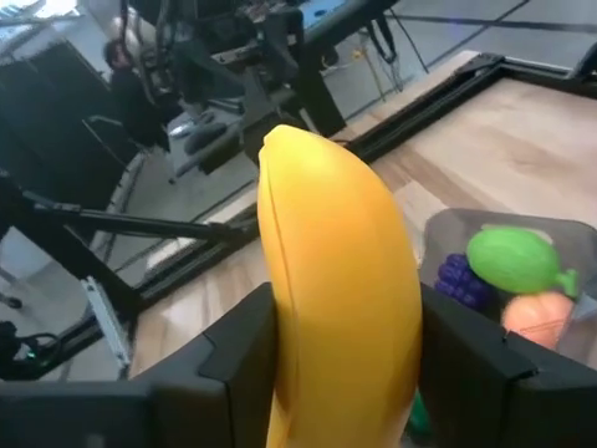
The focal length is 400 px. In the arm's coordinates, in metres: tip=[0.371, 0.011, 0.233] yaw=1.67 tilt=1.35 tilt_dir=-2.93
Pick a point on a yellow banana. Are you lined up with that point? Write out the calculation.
Yellow banana: pixel (340, 274)
Where the gripper would land if it went straight down: (341, 293)
Offset right in the image ≈ 0.007 m
Offset up in the image ≈ -0.016 m, after correcting for the viewing angle (in raw pixels, the point is above the landing spot)
Image right, in the arm's axes = (cos(yaw), sin(yaw)) = (cos(1.67), sin(1.67)) = (-0.099, 0.995)
Image up, in the arm's axes = (-sin(yaw), cos(yaw)) = (-0.995, -0.099)
Move = offset right × image right + offset up × image up = 0.007 × (-0.099, 0.995) + (-0.016) × (-0.995, -0.099) = (0.015, 0.009) m
New position = tip + move = (0.371, 0.011) + (0.015, 0.009) = (0.386, 0.020) m
Distance to move = √(0.015² + 0.009²) = 0.017 m
Lined up (within 0.02 m)? 0.017 < 0.02, so yes
